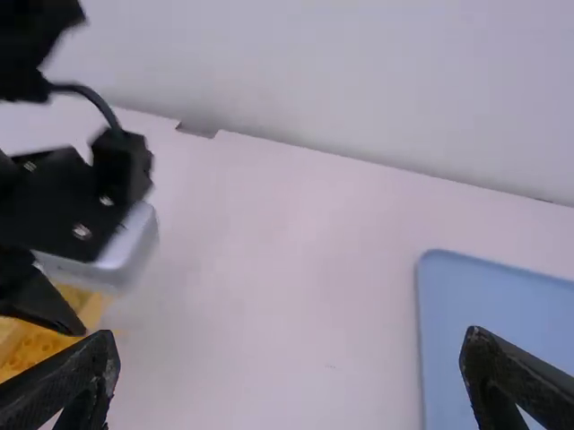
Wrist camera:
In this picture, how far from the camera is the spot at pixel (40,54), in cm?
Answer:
16.3
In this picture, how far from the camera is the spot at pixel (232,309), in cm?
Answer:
35.5
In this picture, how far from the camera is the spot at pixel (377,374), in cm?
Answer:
32.6
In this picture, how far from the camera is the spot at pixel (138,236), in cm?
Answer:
16.1
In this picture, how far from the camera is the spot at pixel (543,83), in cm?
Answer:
46.3
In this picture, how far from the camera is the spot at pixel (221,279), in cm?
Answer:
37.8
